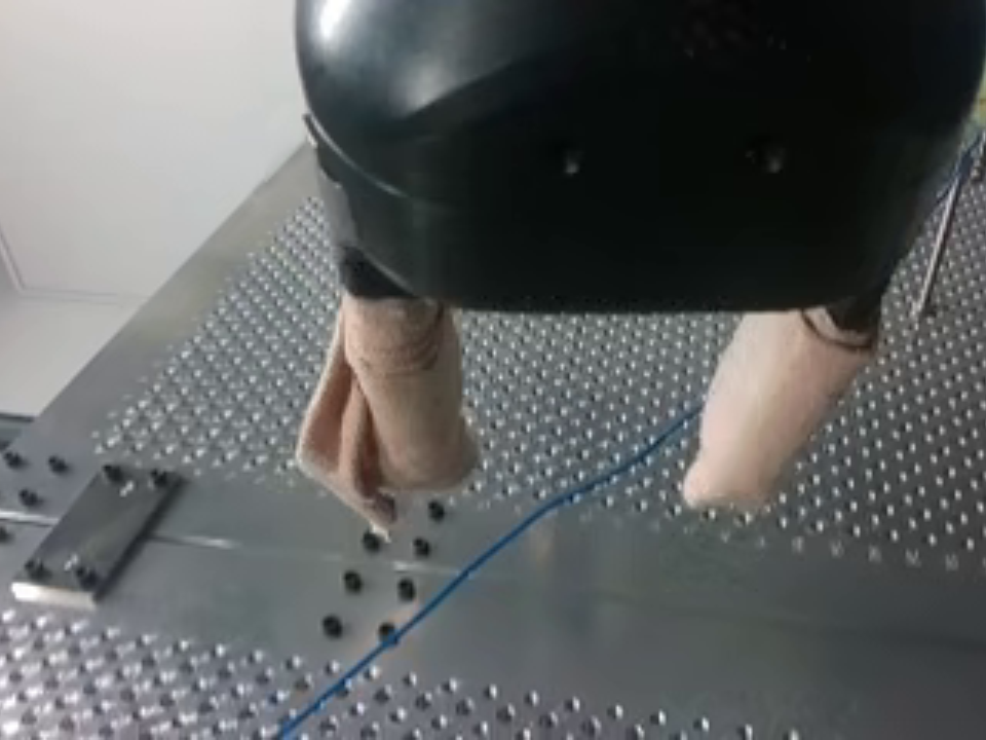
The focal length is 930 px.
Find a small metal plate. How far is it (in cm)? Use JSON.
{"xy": [75, 562], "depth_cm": 52.3}
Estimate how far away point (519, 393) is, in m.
0.646
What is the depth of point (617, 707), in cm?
44.9
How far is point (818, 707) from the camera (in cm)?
44.7
